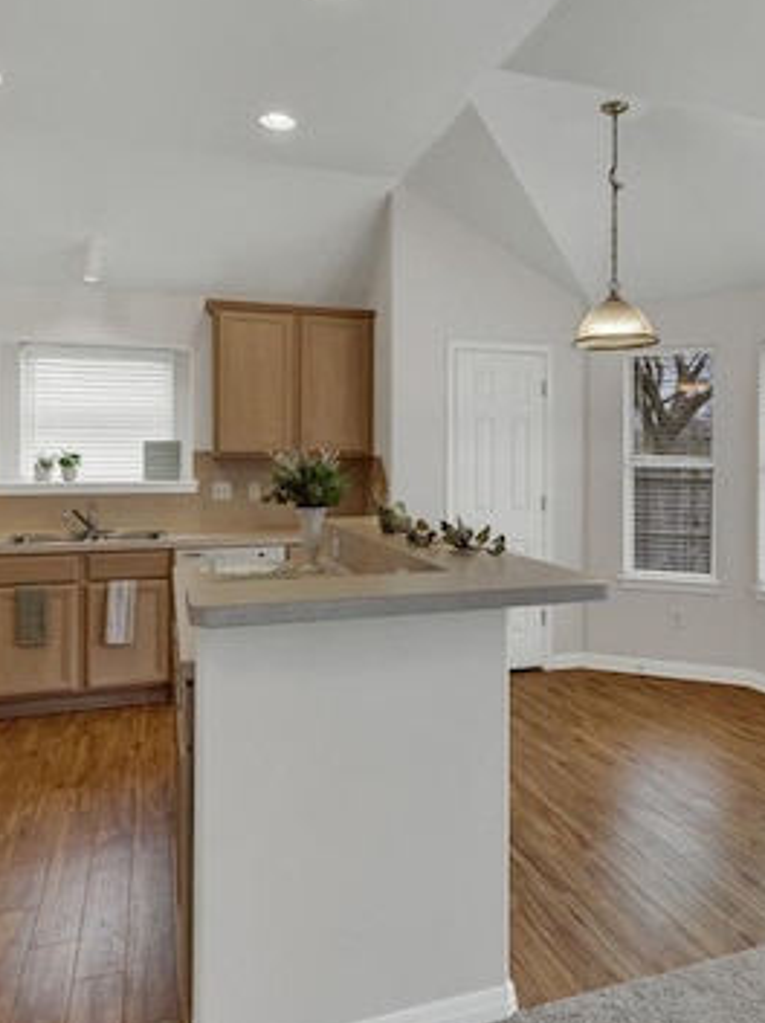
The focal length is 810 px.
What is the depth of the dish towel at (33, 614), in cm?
440.2
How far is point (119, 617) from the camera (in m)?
4.516
